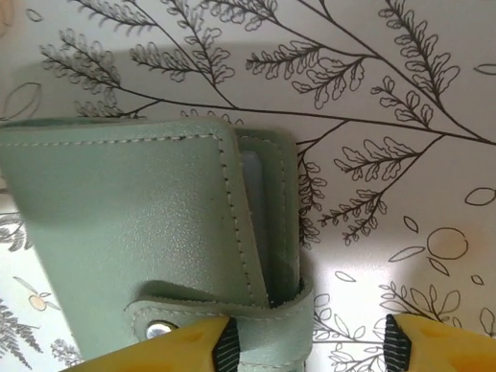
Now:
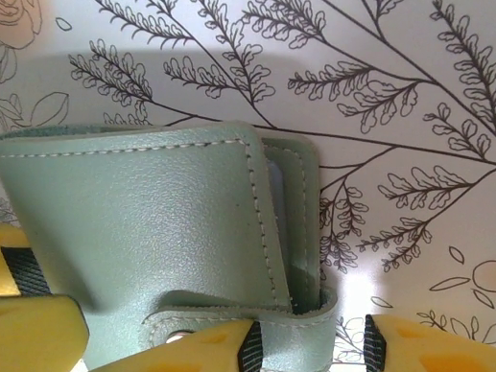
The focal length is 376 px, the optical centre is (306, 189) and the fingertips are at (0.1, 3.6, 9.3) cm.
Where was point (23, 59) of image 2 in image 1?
out of view
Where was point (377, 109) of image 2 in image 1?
[328, 85]
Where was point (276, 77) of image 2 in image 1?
[235, 58]
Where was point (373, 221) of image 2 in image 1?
[332, 195]
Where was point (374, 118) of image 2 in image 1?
[326, 94]
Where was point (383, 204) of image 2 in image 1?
[340, 178]
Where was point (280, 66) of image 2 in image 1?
[238, 48]
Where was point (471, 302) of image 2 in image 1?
[428, 271]
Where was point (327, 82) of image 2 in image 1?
[282, 62]
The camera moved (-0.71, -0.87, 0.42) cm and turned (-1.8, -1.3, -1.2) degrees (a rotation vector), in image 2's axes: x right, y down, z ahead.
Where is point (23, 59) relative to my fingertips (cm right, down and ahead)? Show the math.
Same point in image 1: out of view, so can't triangulate
Depth ≈ 10.1 cm
Right of the camera = (x − centre x) × depth / focal length = (23 − 306) × 10.1 / 376 = -7.6 cm
Down from the camera = (y − centre y) × depth / focal length = (59 − 189) × 10.1 / 376 = -3.5 cm
From the fingertips = (right, down, depth) − fingertips = (-7.6, -3.5, 10.1) − (0.1, 3.6, 9.3) = (-7.7, -7.1, 0.8) cm
Between the fingers? no
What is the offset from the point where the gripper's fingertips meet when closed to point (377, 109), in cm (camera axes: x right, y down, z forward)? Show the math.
Same point in image 1: (328, 85)
Lens distortion: small
Corrected for the turn = (328, 85) rotated by (1.8, 1.3, 1.2) degrees = (339, 73)
Shift in x = 339 − 377 = -38 px
Pixels from centre = 339 − 306 = 33 px
Depth = (focal length × move right − pixels from centre × move ahead) / shift = (376 × (-0.71) − 33 × 0.42) / (-38) = (-266.96 − 13.86) / (-38) = -280.82 / (-38) = 7.4 cm
Right of the camera = (x − centre x) × depth / focal length = (377 − 306) × 7.4 / 376 = 1.4 cm
Down from the camera = (y − centre y) × depth / focal length = (109 − 189) × 7.4 / 376 = -1.6 cm
From the fingertips = (right, down, depth) − fingertips = (1.4, -1.6, 7.4) − (0.1, 3.6, 9.3) = (1.3, -5.2, -1.9) cm
Between the fingers? no
